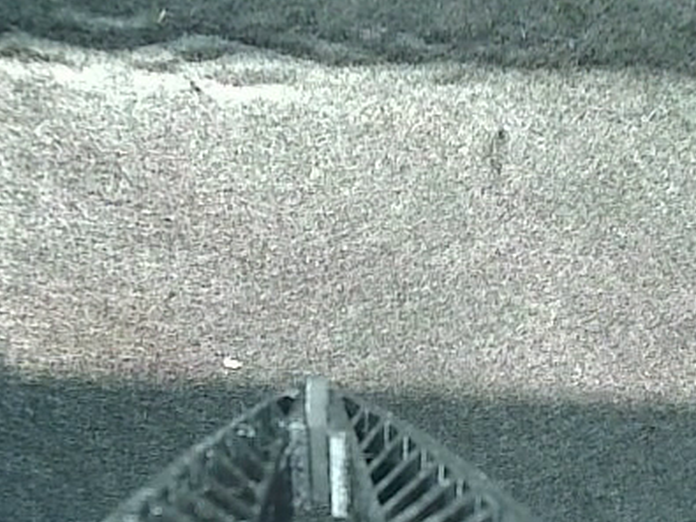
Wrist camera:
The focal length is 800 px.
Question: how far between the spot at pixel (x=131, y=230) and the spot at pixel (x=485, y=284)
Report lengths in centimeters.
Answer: 9.0cm.

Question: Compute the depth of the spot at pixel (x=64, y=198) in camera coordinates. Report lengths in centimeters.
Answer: 20.6cm.

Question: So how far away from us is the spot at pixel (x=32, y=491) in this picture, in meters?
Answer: 0.217m.

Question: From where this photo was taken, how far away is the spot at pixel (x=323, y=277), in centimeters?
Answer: 20.5cm.

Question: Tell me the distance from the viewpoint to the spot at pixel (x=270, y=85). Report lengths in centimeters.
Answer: 20.0cm.

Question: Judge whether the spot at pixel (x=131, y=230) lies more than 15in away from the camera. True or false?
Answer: False.

